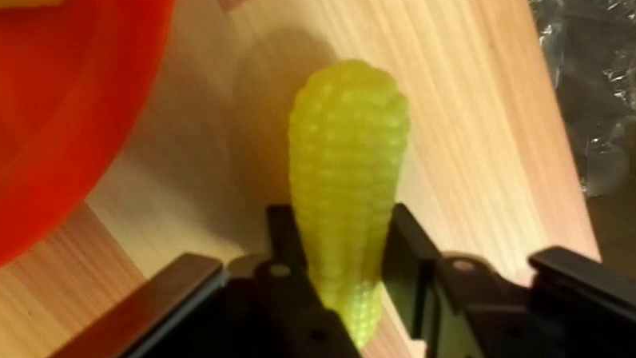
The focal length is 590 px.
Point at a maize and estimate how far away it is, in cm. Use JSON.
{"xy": [349, 157], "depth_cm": 13.9}
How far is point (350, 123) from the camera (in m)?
0.136
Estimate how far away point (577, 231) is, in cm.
20.4
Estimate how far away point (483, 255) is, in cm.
20.0
